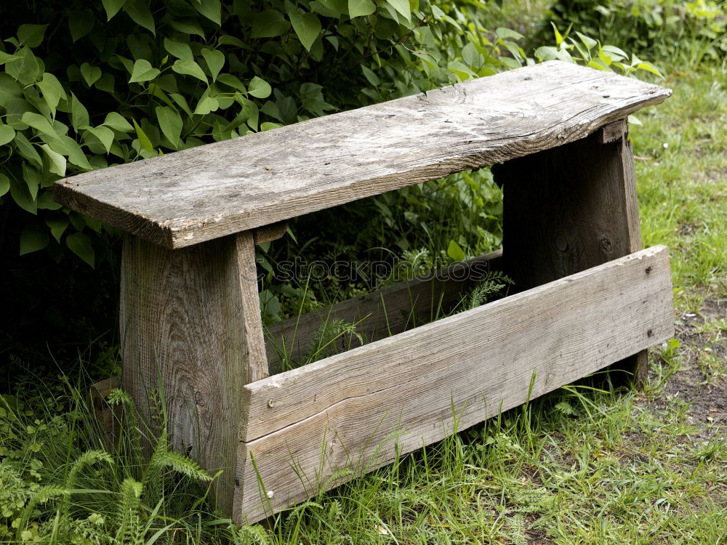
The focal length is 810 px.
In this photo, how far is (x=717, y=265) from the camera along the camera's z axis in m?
3.78

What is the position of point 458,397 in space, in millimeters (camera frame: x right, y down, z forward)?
(283, 372, 2422)

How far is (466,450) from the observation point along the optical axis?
2.62 m

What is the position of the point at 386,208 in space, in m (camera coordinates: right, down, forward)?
(0.10, -0.28, 3.58)

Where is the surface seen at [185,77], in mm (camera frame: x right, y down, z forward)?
(-584, -641, 2664)

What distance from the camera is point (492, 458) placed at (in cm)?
258

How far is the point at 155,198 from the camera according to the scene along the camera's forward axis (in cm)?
197

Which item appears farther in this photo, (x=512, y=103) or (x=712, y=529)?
(x=512, y=103)

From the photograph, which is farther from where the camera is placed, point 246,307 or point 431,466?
point 431,466

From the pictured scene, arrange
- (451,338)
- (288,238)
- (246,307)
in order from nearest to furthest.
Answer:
(246,307) < (451,338) < (288,238)

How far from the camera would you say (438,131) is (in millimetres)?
2418

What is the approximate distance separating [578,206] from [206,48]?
143 cm

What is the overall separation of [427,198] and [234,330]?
2139mm

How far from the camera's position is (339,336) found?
2.73m

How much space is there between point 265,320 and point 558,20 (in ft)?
13.5

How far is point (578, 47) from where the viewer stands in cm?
323

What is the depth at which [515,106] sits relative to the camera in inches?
104

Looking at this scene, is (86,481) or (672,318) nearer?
(86,481)

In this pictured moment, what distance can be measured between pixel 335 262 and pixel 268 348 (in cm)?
66

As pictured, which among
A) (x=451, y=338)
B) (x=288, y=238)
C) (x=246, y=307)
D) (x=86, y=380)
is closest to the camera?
(x=246, y=307)

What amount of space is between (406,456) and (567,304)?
71cm

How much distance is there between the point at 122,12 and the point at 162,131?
1.28 ft

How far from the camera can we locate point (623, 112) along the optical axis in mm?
2605
